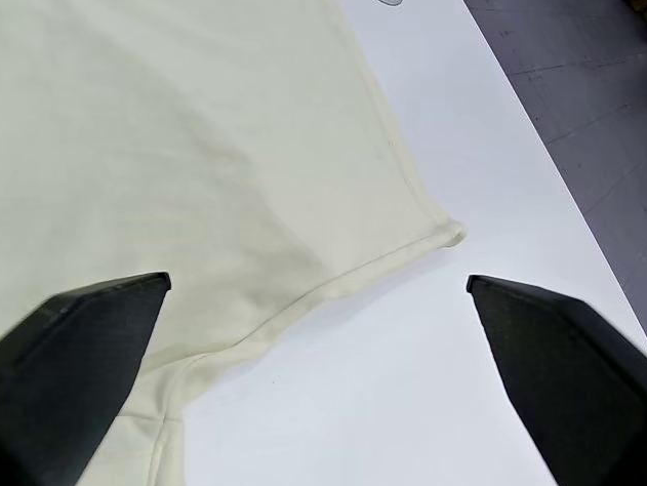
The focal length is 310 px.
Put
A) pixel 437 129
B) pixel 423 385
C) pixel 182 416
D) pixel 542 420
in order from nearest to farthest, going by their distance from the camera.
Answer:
pixel 542 420
pixel 182 416
pixel 423 385
pixel 437 129

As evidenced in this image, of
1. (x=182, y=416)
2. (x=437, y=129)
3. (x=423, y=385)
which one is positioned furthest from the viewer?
(x=437, y=129)

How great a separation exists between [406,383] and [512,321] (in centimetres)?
15.0

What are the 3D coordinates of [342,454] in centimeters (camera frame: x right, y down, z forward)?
(1.1, 12.2, 17.3)

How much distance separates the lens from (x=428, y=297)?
0.777 ft

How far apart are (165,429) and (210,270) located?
0.079 meters

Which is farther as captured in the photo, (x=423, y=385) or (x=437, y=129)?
(x=437, y=129)

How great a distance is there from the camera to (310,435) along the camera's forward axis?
0.168 meters

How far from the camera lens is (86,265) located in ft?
0.486

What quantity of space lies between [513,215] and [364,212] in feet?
0.585

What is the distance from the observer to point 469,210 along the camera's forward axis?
28.9 cm

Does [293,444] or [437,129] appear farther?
[437,129]

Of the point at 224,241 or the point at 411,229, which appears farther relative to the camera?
the point at 411,229

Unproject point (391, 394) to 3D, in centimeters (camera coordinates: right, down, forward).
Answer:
(4.4, 9.9, 19.8)

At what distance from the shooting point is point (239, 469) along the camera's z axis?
0.149m

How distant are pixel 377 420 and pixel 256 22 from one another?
0.298 metres

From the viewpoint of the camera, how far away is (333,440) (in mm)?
173

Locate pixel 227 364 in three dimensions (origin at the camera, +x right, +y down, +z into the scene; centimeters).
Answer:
(-5.1, 6.5, 16.2)

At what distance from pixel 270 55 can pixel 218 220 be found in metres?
0.142

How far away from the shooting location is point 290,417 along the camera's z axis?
0.167 m

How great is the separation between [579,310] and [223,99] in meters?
0.219

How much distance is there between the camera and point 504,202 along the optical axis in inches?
12.42

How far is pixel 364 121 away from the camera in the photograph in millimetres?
266
